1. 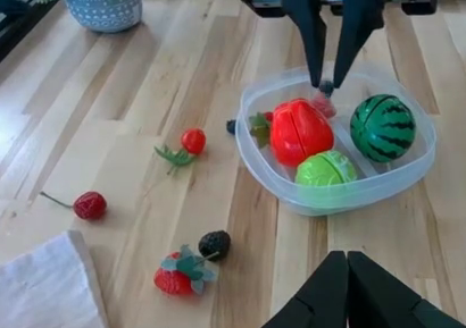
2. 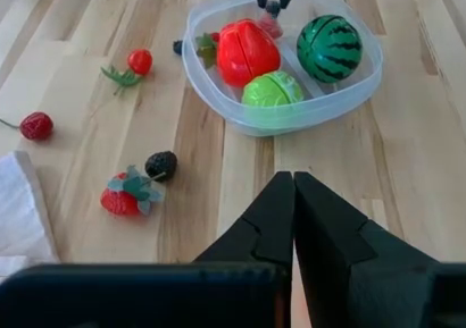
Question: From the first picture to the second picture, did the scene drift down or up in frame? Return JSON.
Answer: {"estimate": "up"}

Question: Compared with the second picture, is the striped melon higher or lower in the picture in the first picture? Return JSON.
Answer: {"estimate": "lower"}

